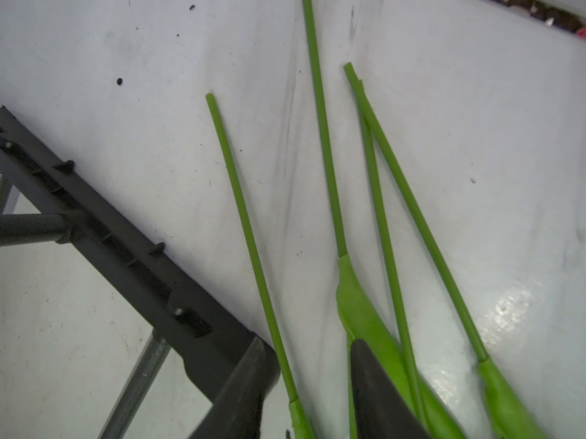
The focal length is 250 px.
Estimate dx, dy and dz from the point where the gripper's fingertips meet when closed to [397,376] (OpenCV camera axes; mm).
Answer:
(45, 22, 21)

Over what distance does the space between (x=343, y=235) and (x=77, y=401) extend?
248mm

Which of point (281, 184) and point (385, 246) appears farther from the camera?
point (281, 184)

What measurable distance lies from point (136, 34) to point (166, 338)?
0.19 m

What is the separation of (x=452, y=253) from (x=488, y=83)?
7.6 centimetres

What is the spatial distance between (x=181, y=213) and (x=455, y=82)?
172 mm

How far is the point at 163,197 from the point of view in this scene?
173 millimetres

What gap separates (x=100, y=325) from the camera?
197 millimetres

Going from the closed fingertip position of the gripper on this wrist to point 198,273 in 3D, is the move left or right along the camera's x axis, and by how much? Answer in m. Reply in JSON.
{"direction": "left", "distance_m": 0.067}

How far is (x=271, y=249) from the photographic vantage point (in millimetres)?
147

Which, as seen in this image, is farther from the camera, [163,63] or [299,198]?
[163,63]

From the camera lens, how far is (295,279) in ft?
0.47

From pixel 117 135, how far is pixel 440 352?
0.800 feet

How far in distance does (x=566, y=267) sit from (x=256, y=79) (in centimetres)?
17.9

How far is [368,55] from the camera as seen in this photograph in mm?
127

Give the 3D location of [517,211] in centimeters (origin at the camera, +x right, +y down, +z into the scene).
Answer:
(10.2, -0.4, 10.7)

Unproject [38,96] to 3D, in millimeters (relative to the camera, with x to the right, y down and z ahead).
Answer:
(-211, -96, 214)

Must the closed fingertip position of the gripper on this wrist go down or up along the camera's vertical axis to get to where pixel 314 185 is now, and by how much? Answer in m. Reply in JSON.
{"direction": "up", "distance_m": 0.067}

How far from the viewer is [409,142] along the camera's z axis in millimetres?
121

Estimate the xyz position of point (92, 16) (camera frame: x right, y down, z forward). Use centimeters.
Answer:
(-15.3, -14.5, 19.3)

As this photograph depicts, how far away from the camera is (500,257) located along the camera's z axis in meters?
0.11

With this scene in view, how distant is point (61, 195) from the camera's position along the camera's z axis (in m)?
0.18

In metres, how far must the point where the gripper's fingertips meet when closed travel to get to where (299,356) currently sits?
0.05

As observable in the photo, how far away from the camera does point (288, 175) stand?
0.14 m
